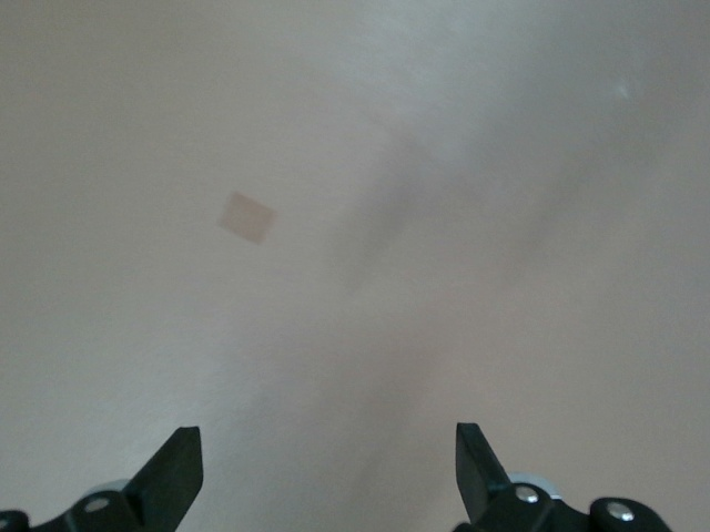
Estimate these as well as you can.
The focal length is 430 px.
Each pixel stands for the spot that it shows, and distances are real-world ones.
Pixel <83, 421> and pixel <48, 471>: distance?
41mm.

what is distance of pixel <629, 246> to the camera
270mm.

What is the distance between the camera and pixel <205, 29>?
253mm.

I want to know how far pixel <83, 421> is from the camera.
272mm.

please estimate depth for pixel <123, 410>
272mm.

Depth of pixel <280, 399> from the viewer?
274mm.

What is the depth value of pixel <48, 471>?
275mm.

